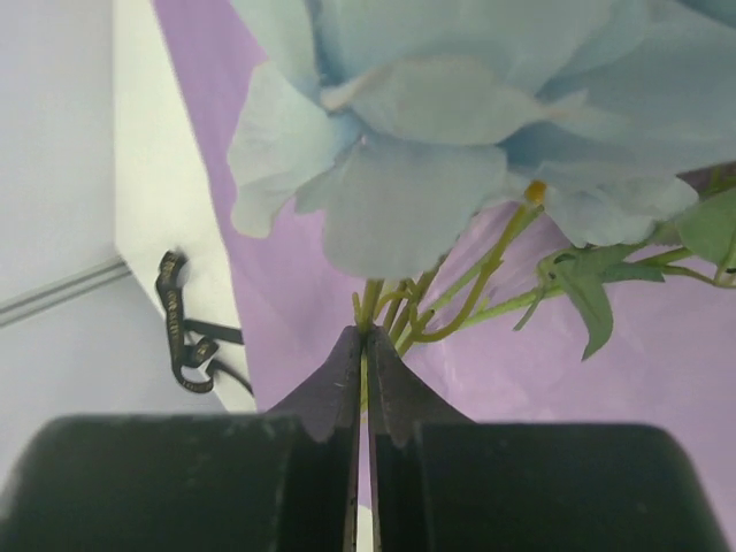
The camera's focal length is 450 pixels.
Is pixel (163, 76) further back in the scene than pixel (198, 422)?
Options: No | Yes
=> Yes
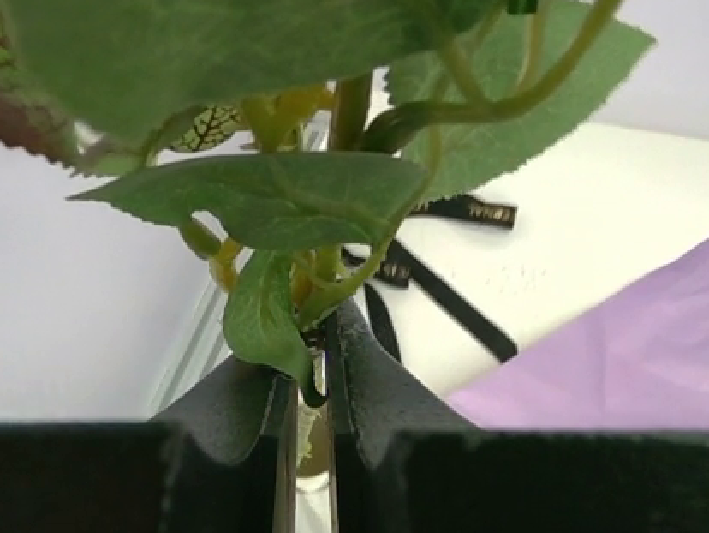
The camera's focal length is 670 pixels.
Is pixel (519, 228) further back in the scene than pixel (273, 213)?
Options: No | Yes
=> Yes
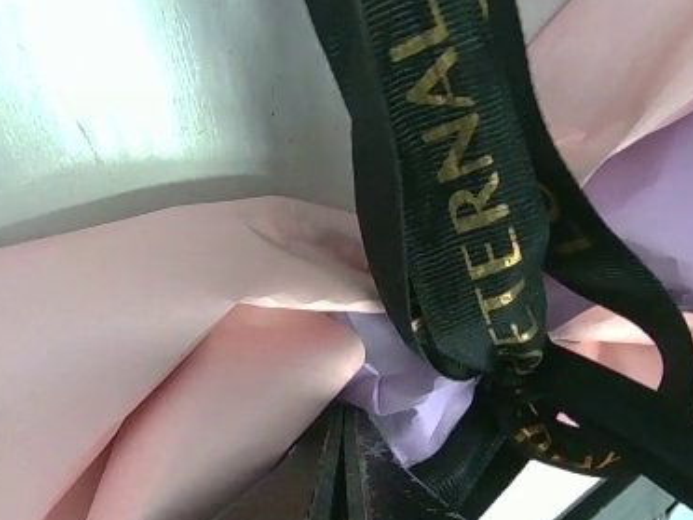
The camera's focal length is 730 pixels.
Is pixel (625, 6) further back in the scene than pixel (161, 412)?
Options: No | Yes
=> Yes
